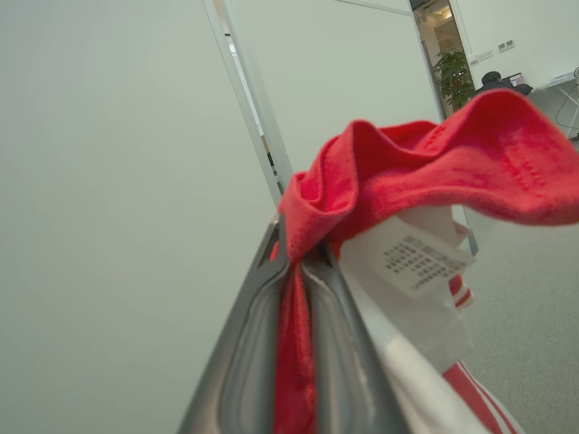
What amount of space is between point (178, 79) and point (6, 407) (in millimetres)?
620

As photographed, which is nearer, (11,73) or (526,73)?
(11,73)

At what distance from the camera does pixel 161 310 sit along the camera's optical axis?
0.535 meters

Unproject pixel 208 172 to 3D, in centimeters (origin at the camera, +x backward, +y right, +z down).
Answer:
(-61.9, -16.9, -9.5)

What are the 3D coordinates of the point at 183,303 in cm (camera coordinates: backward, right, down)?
(-56.1, -20.7, 16.9)

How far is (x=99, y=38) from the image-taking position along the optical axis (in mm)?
500

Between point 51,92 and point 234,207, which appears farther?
point 234,207

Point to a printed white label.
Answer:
(412, 259)

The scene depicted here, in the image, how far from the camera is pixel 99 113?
49.3 centimetres

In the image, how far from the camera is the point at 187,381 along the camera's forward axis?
547mm

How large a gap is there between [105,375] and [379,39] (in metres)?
1.278

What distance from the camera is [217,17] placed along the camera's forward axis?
648 millimetres

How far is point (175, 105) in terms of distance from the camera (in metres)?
0.580

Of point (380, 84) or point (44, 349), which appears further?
point (380, 84)

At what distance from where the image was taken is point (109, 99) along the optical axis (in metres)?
0.505

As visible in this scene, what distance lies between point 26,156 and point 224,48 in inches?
17.42

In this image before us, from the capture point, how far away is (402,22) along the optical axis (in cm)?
120.8

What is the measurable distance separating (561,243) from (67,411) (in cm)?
108.4
